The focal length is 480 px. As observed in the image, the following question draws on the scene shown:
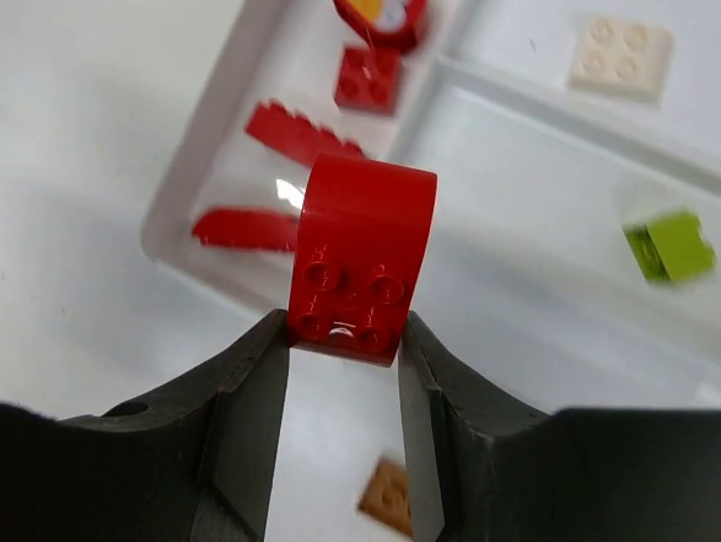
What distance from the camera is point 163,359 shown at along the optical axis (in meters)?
0.306

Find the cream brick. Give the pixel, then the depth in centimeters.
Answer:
(620,57), 23.6 centimeters

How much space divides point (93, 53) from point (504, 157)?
0.270m

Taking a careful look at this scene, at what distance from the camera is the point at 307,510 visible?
293mm

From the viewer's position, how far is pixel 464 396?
0.272ft

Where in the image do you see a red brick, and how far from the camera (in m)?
[360,250], 0.122 m

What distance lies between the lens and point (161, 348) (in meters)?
0.306

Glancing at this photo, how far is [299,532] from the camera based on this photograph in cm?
29.4

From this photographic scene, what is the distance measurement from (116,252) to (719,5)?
372 mm

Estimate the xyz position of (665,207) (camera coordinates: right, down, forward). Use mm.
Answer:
(161, -34, 251)

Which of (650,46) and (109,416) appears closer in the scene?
(109,416)

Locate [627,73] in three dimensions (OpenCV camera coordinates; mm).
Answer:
(133, -99, 235)

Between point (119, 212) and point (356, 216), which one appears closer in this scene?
point (356, 216)

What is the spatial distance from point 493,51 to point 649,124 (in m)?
0.092

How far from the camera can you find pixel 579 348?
0.854 feet

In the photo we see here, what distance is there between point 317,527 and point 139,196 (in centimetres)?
23.4

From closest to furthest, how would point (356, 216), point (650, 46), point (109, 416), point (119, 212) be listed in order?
1. point (109, 416)
2. point (356, 216)
3. point (650, 46)
4. point (119, 212)

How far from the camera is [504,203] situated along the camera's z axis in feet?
0.869

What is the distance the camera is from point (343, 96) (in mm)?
263

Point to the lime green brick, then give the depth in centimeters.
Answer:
(671, 245), 22.2 centimeters
